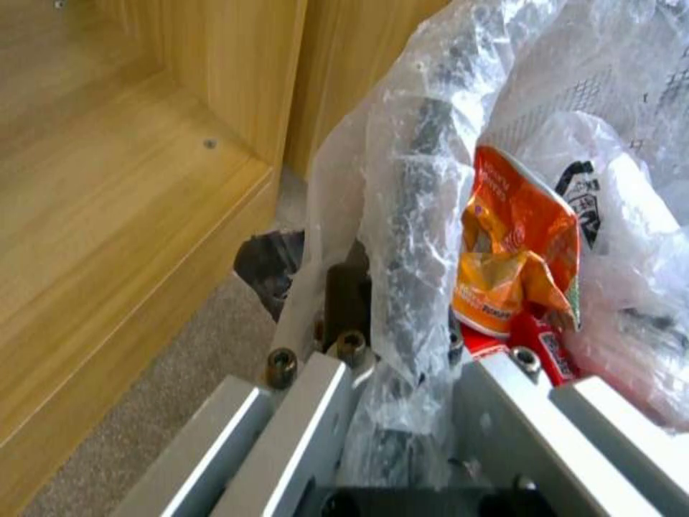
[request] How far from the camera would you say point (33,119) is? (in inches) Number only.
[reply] 14.4
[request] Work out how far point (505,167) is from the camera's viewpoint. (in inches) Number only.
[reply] 7.8
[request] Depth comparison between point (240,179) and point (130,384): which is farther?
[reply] point (240,179)
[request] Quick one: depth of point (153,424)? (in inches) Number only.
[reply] 13.7
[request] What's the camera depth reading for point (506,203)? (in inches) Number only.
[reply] 7.8
